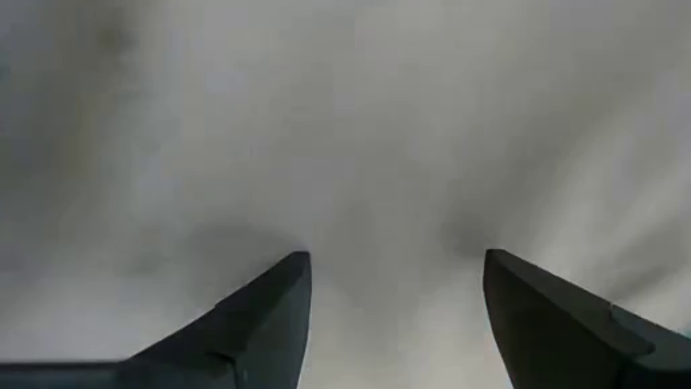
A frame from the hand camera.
[INFO] depth margin the surface at (233, 248) over the surface at (605, 384) (cm): 4
[INFO] true distance the surface at (233, 248) to the surface at (210, 101) (cm): 3
[INFO] the surface at (249, 296) depth (from camera) (cm): 8
[INFO] depth to the surface at (348, 8) (cm): 9
[INFO] viewer distance to the surface at (221, 168) (cm): 9
[INFO] the surface at (348, 65) camera depth (cm): 9
